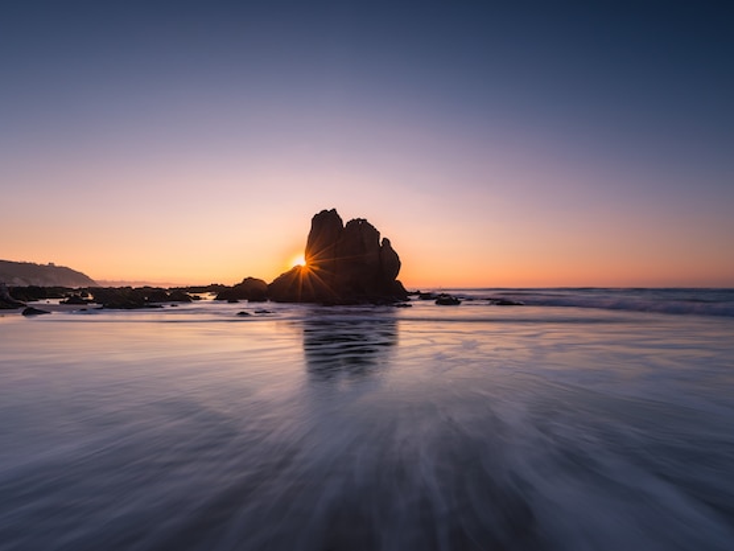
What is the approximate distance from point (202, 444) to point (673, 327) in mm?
23491

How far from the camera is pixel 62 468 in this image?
380cm

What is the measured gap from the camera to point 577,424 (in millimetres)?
5241

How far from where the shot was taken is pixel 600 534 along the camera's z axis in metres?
2.77

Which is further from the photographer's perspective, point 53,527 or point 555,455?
point 555,455

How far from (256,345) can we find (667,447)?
11612 millimetres

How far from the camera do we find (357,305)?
143 ft

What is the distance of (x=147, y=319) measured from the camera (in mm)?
24050

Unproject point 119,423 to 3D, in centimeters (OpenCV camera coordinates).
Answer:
(-342, 205, 516)

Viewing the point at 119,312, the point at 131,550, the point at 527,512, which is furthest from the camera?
the point at 119,312

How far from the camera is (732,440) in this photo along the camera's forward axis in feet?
15.5

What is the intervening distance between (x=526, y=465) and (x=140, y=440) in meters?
4.49

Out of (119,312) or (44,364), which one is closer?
(44,364)

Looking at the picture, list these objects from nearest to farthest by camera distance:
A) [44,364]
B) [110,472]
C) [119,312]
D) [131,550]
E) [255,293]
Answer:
[131,550] < [110,472] < [44,364] < [119,312] < [255,293]

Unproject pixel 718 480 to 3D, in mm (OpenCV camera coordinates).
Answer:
(3515, 2047, 3710)

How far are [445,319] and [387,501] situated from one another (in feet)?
79.0

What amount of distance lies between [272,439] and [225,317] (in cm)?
2320

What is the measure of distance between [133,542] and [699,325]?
2601 centimetres

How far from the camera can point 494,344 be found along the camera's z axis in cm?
1386

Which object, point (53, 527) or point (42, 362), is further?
point (42, 362)

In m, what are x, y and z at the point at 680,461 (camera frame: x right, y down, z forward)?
(3.44, 2.05, 4.08)

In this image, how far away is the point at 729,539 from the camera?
277 cm

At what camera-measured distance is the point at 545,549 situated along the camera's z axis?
8.52 ft
